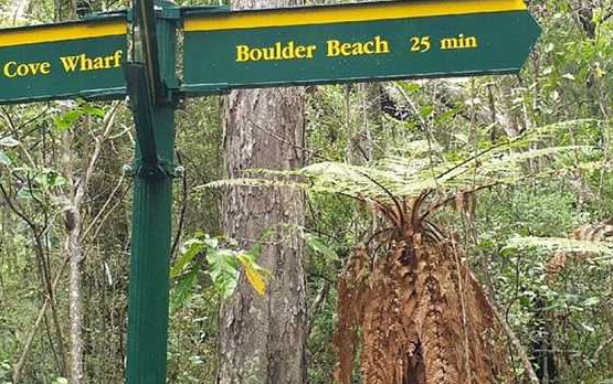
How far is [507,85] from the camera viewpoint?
646 centimetres

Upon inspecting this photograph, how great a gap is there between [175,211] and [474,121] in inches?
120

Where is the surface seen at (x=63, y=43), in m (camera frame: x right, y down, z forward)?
(-0.65, -0.40, 1.87)

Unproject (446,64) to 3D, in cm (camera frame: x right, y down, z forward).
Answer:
(35, -32, 179)

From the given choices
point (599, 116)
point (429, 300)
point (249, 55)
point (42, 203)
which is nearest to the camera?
point (249, 55)

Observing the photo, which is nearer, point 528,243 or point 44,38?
point 44,38

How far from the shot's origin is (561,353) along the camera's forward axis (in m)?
4.13

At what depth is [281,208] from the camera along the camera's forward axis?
4.01m

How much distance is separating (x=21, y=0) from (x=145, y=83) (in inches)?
317

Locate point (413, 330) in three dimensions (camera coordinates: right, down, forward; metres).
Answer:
(0.38, 0.49, 2.59)

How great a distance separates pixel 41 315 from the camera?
2.99 metres

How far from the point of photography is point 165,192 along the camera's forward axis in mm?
1823

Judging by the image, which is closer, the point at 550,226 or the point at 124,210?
the point at 550,226

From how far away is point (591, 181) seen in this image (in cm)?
531

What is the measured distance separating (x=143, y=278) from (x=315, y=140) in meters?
4.47

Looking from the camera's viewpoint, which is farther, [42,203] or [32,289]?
[32,289]

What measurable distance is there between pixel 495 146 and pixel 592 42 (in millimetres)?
2701

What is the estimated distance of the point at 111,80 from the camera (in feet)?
6.04

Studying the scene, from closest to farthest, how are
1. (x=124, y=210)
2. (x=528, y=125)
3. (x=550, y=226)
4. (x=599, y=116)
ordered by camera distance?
(x=550, y=226) → (x=528, y=125) → (x=124, y=210) → (x=599, y=116)

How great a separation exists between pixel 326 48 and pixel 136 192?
0.61 meters

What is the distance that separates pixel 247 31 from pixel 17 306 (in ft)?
13.2

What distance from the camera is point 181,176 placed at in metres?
1.98

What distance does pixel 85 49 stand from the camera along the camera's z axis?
186cm
